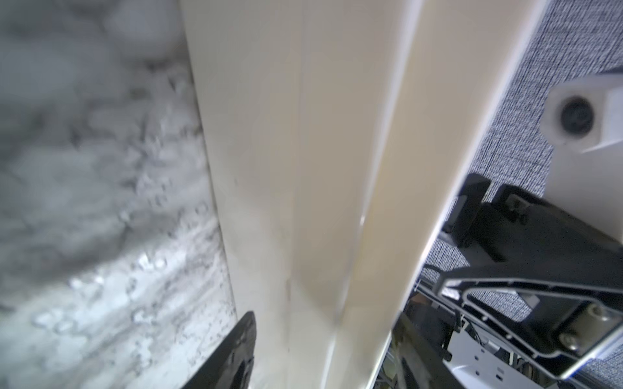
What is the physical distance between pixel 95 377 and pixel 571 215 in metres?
0.266

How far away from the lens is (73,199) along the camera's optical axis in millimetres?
64

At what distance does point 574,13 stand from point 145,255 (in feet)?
1.865

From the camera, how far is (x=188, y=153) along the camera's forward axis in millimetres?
85

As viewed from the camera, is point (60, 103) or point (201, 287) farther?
point (201, 287)

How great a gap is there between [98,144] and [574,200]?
238 millimetres

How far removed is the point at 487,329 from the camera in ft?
0.415

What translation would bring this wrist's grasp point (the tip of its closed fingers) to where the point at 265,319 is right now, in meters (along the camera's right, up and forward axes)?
(-0.031, -0.017, 0.033)

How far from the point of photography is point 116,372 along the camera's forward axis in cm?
9.5

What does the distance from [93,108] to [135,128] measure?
0.033 feet

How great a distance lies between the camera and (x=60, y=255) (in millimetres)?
67

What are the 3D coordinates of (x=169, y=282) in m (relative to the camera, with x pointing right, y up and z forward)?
(-0.068, -0.036, 0.099)

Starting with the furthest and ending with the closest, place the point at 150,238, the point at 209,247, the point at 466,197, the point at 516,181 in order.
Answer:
the point at 516,181, the point at 466,197, the point at 209,247, the point at 150,238

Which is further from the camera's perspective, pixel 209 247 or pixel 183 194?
pixel 209 247

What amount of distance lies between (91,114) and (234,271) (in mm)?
87

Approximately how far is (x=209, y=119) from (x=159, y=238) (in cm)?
5.0

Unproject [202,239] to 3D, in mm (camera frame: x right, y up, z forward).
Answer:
(-56, -19, 105)

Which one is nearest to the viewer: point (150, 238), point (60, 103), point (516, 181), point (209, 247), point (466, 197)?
point (60, 103)

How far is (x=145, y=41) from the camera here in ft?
0.210

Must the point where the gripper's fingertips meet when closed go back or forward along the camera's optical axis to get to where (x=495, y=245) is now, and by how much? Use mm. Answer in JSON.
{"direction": "forward", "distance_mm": 70}

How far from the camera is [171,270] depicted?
9.8 centimetres

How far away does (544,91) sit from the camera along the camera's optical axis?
36.9cm

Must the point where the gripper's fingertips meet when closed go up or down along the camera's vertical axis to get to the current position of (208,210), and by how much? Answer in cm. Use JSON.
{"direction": "up", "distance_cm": 4.5}

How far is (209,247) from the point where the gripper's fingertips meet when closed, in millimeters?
63

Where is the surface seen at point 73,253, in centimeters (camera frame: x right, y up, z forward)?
(-7.8, -1.6, 6.9)

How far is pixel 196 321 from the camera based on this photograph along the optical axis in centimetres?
12.2
